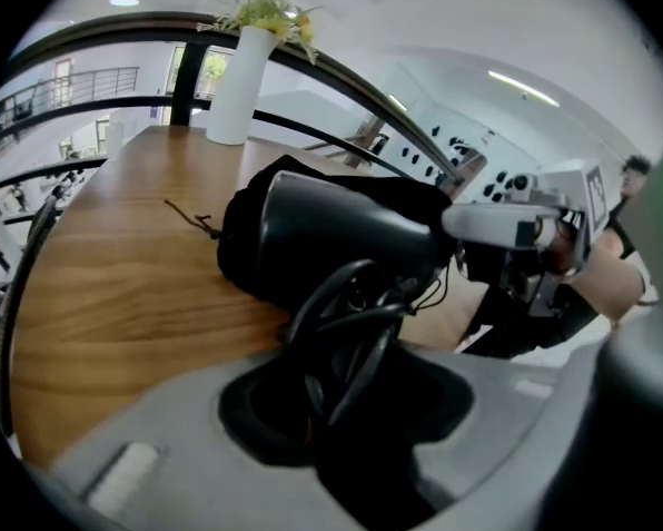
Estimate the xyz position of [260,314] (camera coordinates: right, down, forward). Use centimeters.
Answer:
(-5.9, 4.1, 13.2)

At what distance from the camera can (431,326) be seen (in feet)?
0.704

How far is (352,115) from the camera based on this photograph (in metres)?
1.610

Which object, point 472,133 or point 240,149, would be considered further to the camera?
point 472,133

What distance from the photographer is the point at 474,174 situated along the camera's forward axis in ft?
3.358

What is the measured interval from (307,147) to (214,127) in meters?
1.864

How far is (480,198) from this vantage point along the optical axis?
91.73 inches

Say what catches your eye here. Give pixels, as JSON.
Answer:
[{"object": "hair dryer", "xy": [344, 237]}]

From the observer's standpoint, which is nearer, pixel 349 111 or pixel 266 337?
pixel 266 337

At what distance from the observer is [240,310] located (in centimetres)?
12.6

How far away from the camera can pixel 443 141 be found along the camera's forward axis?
2622mm

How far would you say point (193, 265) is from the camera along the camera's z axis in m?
0.126

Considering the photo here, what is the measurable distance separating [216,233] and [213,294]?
70 mm

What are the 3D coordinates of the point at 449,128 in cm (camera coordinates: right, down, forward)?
(246.9, -288.0, 241.9)

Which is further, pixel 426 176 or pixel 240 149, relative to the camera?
pixel 426 176

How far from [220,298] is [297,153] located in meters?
0.443

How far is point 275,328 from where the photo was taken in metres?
0.130

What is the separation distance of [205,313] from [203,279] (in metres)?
0.030
